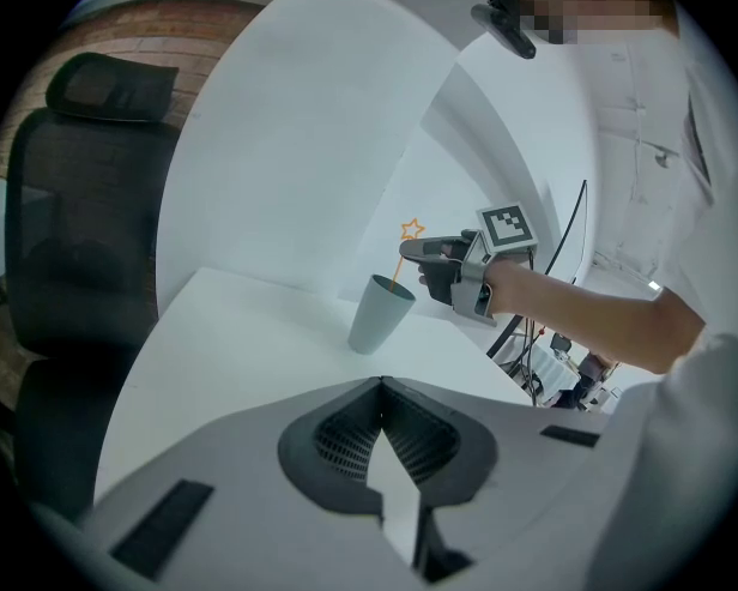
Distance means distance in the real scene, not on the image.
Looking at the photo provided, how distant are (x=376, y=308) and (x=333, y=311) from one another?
0.15m

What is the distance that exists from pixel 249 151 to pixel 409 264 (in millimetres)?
606

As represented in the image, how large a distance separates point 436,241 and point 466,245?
0.141 feet

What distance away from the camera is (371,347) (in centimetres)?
29.2

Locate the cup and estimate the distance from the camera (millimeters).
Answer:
(379, 317), 263 millimeters

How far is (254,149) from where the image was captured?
230mm

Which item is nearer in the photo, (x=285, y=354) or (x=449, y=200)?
(x=285, y=354)

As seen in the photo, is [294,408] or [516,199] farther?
[516,199]

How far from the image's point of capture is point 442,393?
83mm

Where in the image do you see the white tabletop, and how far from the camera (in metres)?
[231, 333], 0.208 metres

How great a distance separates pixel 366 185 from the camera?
1.076 feet

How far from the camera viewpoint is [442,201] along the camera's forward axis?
23.78 inches

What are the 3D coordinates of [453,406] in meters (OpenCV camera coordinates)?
(0.038, 0.051, 0.070)

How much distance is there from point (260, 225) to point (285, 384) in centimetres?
28.2

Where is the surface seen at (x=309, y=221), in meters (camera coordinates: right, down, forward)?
(-0.116, -0.145, 0.329)

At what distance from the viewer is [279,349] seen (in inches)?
9.07

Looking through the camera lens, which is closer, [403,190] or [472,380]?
[472,380]

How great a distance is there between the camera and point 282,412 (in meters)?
0.07

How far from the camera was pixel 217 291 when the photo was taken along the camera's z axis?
255mm
